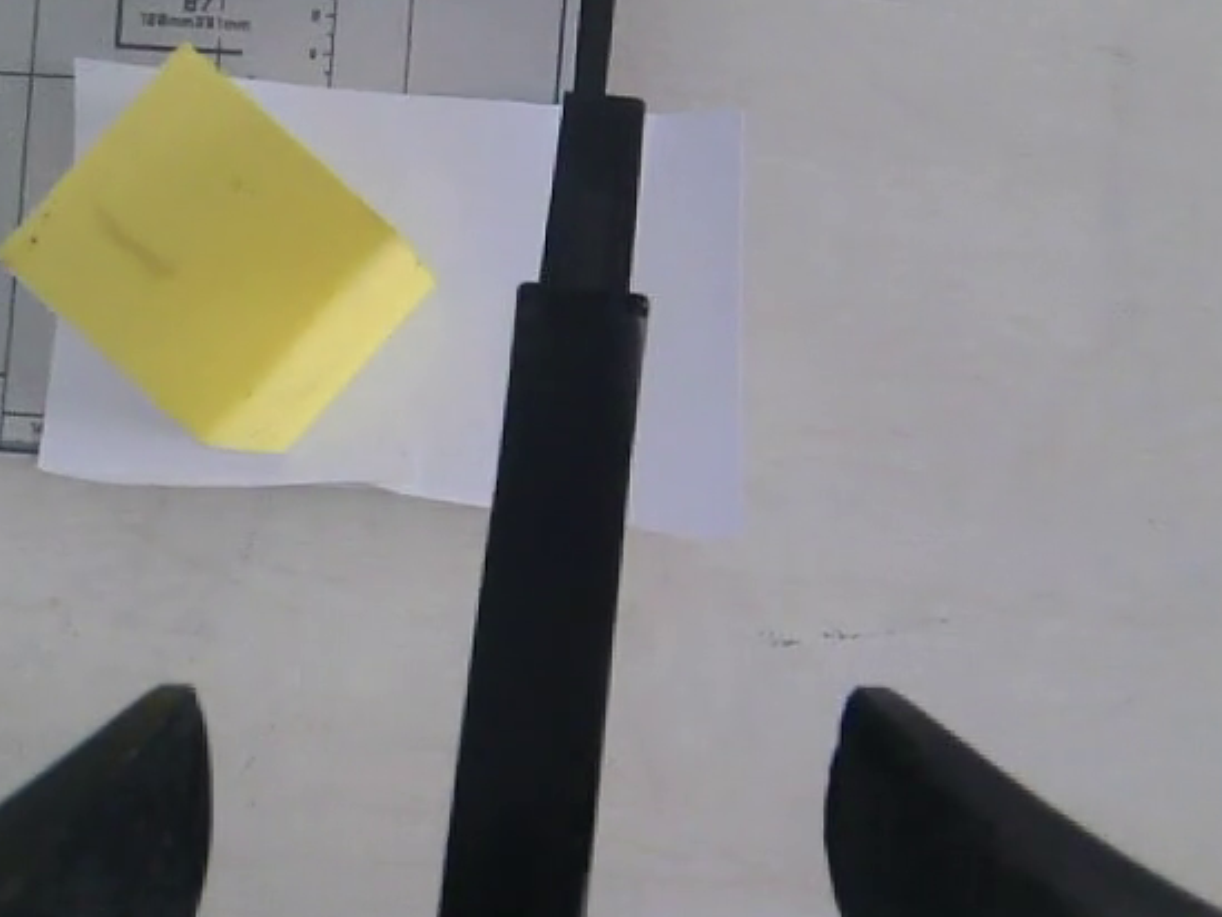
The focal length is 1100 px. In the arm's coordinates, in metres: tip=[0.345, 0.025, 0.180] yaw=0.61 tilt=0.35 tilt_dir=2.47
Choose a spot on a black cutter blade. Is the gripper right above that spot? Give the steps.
Black cutter blade: pixel (557, 653)
Where the gripper would land: (536, 726)
Error right in the picture ≈ 0.002 m
Error up in the picture ≈ 0.008 m
Picture right, in the arm's axes = (cos(yaw), sin(yaw)) = (cos(0.61), sin(0.61)) = (0.820, 0.573)
Picture up, in the arm's axes = (-sin(yaw), cos(yaw)) = (-0.573, 0.820)
Move = error right × picture right + error up × picture up = 0.002 × (0.820, 0.573) + 0.008 × (-0.573, 0.820) = (-0.003, 0.008) m
New position = tip + move = (0.345, 0.025) + (-0.003, 0.008) = (0.342, 0.033) m
Length of the move = √((-0.003)² + 0.008²) = 0.009 m
Lined up (within 0.02 m)? 0.009 < 0.02, so yes
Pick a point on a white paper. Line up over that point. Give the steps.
White paper: pixel (691, 317)
Where the gripper would land: (536, 726)
Error right in the picture ≈ 0.027 m
Error up in the picture ≈ 0.069 m
Picture right, in the arm's axes = (cos(yaw), sin(yaw)) = (cos(0.61), sin(0.61)) = (0.820, 0.573)
Picture up, in the arm's axes = (-sin(yaw), cos(yaw)) = (-0.573, 0.820)
Move = error right × picture right + error up × picture up = 0.027 × (0.820, 0.573) + 0.069 × (-0.573, 0.820) = (-0.017, 0.072) m
New position = tip + move = (0.345, 0.025) + (-0.017, 0.072) = (0.328, 0.097) m
Length of the move = √((-0.017)² + 0.072²) = 0.074 m
Lined up before moving (within 0.02 m)? 0.074 ≥ 0.02, so no
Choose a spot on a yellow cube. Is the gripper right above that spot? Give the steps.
Yellow cube: pixel (212, 250)
Where the gripper would land: (536, 726)
Error right in the picture ≈ -0.074 m
Error up in the picture ≈ 0.075 m
Picture right, in the arm's axes = (cos(yaw), sin(yaw)) = (cos(0.61), sin(0.61)) = (0.820, 0.573)
Picture up, in the arm's axes = (-sin(yaw), cos(yaw)) = (-0.573, 0.820)
Move = error right × picture right + error up × picture up = -0.074 × (0.820, 0.573) + 0.075 × (-0.573, 0.820) = (-0.104, 0.019) m
New position = tip + move = (0.345, 0.025) + (-0.104, 0.019) = (0.241, 0.044) m
Length of the move = √((-0.104)² + 0.019²) = 0.106 m
Lined up (within 0.02 m)? 0.106 ≥ 0.02, so no
